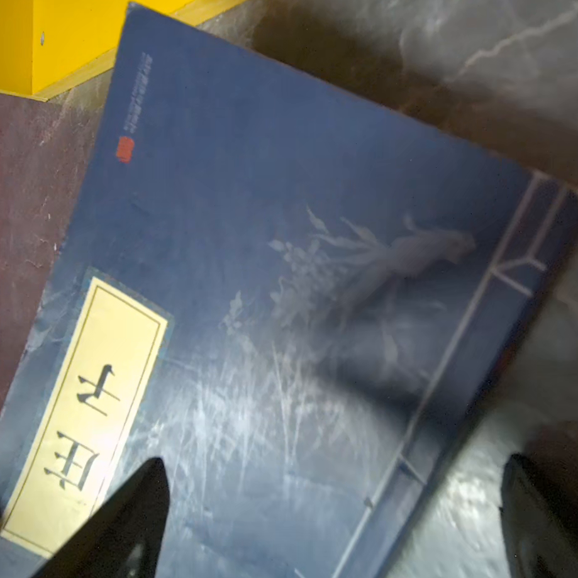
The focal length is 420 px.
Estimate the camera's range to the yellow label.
14.1 centimeters.

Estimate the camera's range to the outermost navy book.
11.0 centimeters.

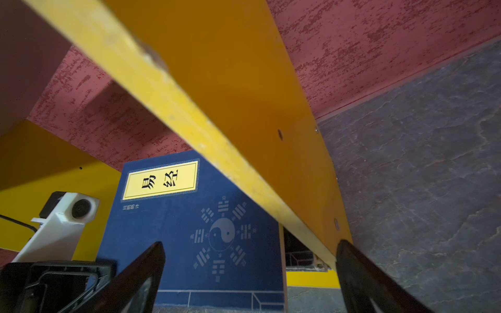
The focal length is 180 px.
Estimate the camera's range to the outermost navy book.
17.2 centimeters.

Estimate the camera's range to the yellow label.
18.8 centimeters.

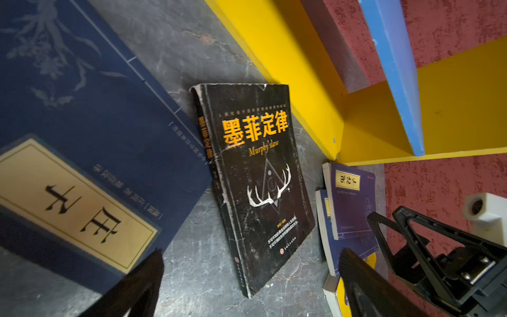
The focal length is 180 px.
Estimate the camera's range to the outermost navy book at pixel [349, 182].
37.0 centimeters.

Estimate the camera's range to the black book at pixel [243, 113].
20.0 centimeters.

